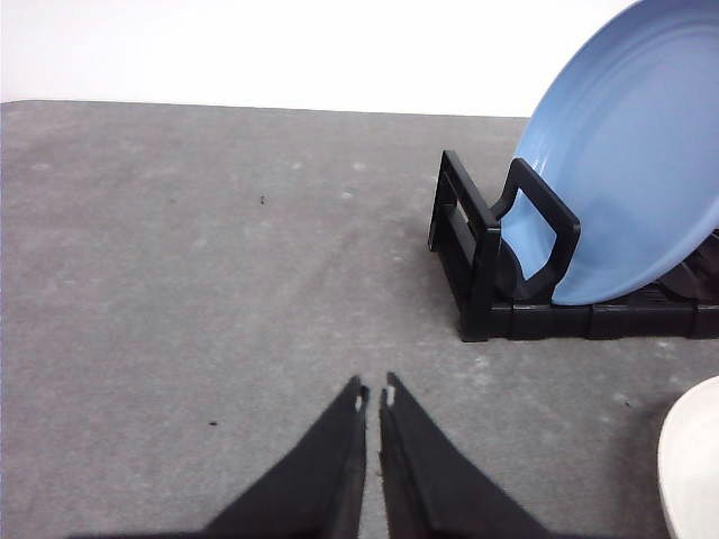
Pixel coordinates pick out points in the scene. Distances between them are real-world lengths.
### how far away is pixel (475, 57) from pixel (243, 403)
~58.0 cm

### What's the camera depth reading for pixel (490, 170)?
Somewhere near 55.8 cm.

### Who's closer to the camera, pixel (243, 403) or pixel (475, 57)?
Pixel (243, 403) is closest.

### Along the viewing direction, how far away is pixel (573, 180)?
Around 37.8 cm.

